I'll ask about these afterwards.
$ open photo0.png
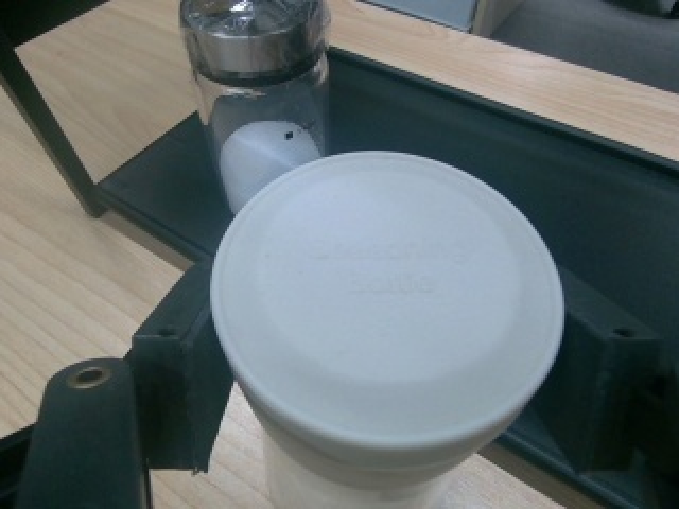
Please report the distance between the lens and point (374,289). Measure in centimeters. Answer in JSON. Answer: {"answer_cm": 7.9}
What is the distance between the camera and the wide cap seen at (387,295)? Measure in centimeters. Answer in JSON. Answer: {"answer_cm": 7.8}
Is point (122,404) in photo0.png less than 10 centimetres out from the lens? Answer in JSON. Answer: {"answer": true}
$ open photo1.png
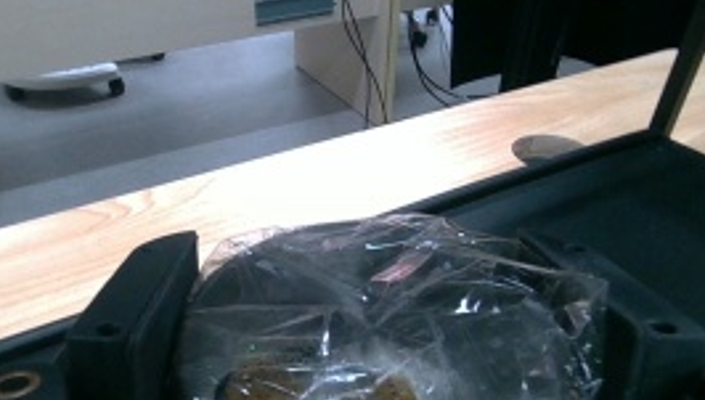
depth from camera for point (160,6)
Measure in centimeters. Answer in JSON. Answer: {"answer_cm": 149.0}
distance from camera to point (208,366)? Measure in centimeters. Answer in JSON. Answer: {"answer_cm": 7.7}
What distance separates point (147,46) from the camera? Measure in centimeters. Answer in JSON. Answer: {"answer_cm": 152.3}
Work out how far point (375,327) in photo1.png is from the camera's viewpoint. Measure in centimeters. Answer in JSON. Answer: {"answer_cm": 8.3}
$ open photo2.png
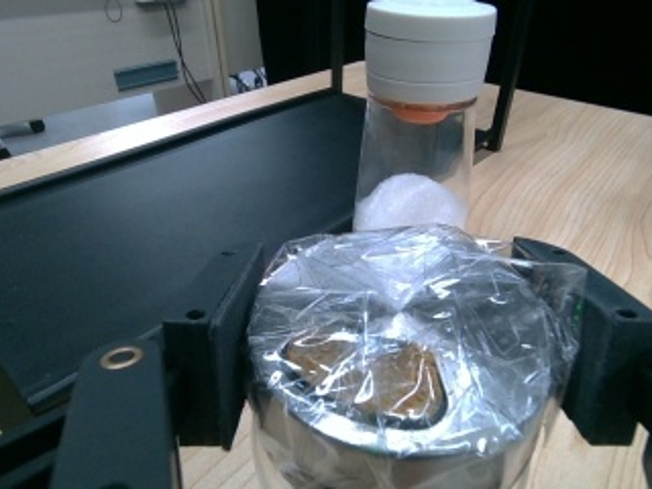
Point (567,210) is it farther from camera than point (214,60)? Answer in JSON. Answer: {"answer": false}
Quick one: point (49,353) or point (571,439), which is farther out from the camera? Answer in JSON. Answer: {"answer": "point (49,353)"}
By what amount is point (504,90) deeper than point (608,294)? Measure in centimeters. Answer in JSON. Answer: {"answer_cm": 36.6}
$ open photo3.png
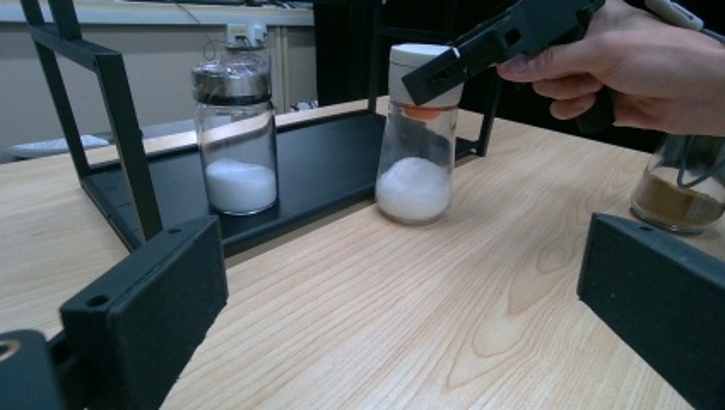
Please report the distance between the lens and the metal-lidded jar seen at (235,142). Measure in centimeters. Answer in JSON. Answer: {"answer_cm": 31.8}
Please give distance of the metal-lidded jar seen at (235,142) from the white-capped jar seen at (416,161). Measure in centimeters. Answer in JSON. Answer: {"answer_cm": 16.0}
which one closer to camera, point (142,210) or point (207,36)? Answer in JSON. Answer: {"answer": "point (142,210)"}
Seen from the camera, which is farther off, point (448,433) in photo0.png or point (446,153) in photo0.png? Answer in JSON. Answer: {"answer": "point (446,153) in photo0.png"}
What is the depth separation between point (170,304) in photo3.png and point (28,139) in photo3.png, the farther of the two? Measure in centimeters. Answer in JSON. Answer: {"answer_cm": 128.6}
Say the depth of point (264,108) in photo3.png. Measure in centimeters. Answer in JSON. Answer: {"answer_cm": 32.0}
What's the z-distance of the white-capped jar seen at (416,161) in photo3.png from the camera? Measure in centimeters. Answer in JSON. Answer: {"answer_cm": 33.9}
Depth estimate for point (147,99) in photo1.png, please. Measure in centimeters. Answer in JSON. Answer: {"answer_cm": 211.4}
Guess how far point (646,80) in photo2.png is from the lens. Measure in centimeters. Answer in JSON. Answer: {"answer_cm": 78.7}
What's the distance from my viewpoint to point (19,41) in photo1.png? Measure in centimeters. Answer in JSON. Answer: {"answer_cm": 135.7}
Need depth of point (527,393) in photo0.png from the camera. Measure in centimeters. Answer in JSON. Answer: {"answer_cm": 6.9}
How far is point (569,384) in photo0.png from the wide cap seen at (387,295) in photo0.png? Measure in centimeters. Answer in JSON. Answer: {"answer_cm": 3.5}
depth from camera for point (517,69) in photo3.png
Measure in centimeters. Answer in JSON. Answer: {"answer_cm": 27.3}
